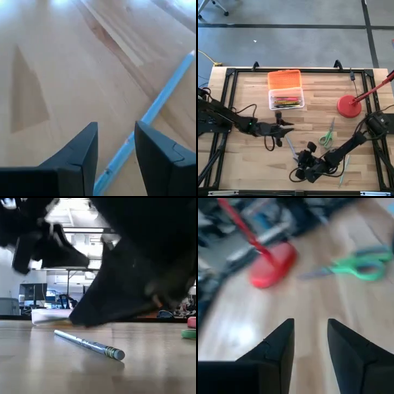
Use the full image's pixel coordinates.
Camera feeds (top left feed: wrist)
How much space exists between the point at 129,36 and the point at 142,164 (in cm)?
15.7

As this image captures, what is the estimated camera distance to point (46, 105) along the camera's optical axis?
152 millimetres

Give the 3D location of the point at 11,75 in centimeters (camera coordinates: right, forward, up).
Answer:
(-8.7, 17.7, 2.2)

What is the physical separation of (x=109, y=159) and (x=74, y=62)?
0.105 m

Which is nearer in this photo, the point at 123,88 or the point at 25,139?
the point at 25,139

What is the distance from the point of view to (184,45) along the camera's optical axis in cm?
18.8

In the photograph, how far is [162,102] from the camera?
14.6cm

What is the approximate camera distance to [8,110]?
0.152 m

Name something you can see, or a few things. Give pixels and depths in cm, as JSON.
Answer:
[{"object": "light blue-grey pencil", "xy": [166, 92], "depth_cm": 15.2}]

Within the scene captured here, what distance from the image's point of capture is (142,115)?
0.459ft

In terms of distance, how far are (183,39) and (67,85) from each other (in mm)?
136

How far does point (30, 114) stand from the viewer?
0.484 ft

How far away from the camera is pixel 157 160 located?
0.069 metres

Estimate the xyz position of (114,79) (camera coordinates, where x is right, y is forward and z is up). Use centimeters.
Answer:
(1.5, 16.5, 1.7)

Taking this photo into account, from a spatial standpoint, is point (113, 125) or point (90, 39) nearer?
point (113, 125)

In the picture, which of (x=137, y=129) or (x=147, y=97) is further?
(x=147, y=97)

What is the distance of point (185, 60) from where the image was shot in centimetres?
17.3

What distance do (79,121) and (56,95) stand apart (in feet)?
0.116
